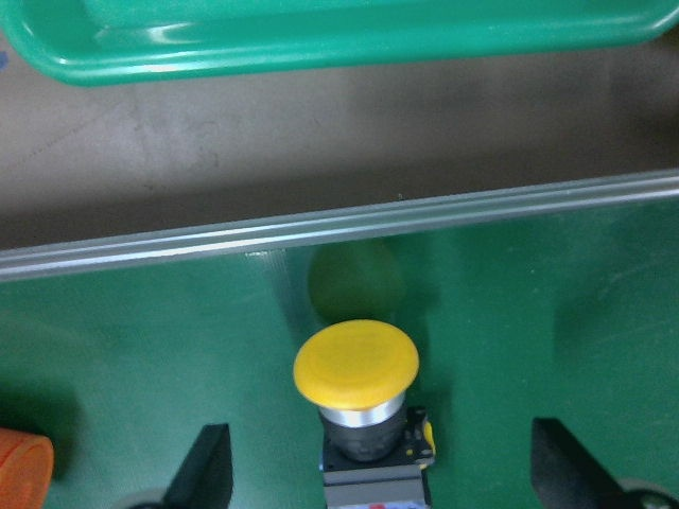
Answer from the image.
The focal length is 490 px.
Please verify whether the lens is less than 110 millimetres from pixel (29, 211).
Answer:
No
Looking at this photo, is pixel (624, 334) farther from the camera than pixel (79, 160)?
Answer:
No
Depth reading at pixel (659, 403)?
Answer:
178 millimetres
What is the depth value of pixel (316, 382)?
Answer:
150 millimetres
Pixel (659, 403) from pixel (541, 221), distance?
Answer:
86 millimetres
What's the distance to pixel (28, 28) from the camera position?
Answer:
178 millimetres
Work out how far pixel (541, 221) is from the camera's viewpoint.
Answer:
156 millimetres
